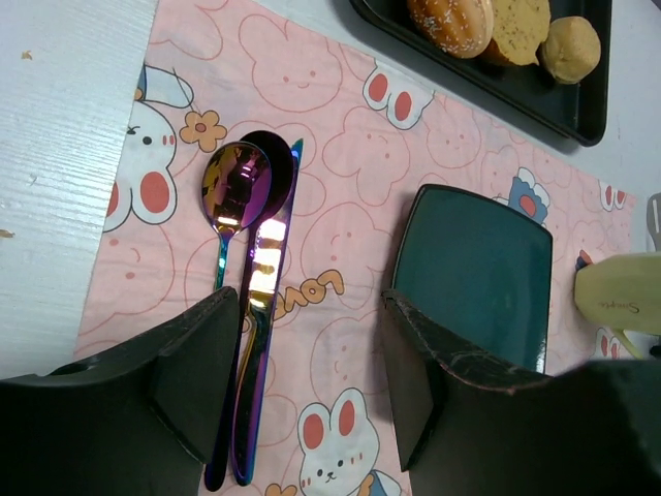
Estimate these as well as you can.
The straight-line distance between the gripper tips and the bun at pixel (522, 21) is 0.364 m.
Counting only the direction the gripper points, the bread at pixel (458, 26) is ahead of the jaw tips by 0.233 m.
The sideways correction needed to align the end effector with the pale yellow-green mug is 0.286 m right.
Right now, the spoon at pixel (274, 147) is 0.123 m from the gripper tips.
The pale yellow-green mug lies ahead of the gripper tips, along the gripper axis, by 0.136 m.
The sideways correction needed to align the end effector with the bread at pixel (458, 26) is 0.103 m right.
